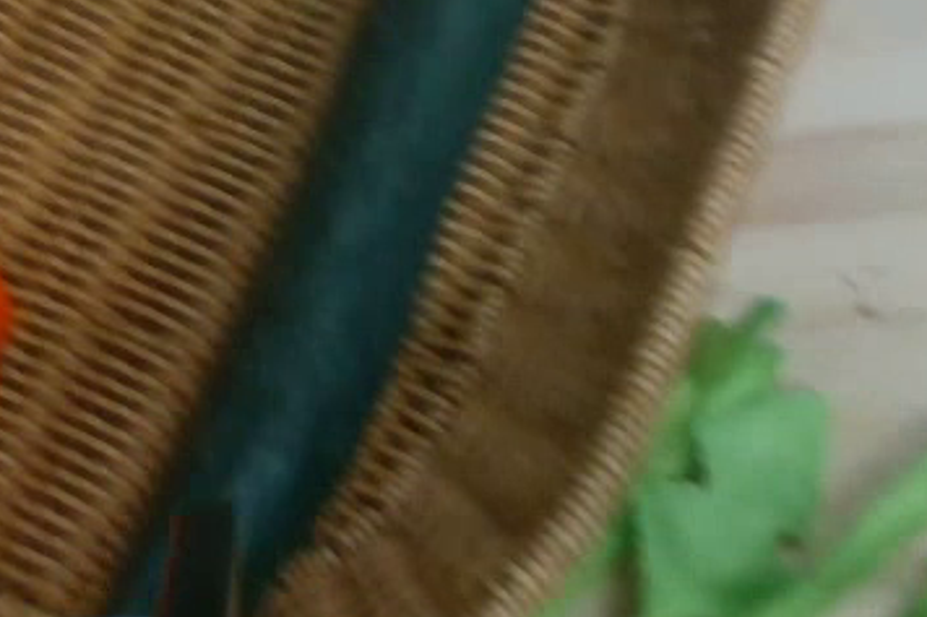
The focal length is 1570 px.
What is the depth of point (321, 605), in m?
0.347
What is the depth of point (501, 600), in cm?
29.4
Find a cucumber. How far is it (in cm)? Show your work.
Position in the image: (272, 441)
Endpoints: (324, 120), (456, 176)
Apparent size = √((456 − 324)² + (176 − 120)²) = 143 px
Real size ≈ 3.4 cm
Distance = focal length × real size / apparent size = 1570 × 3.4 / 143 = 37.3 cm
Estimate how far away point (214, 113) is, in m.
0.413
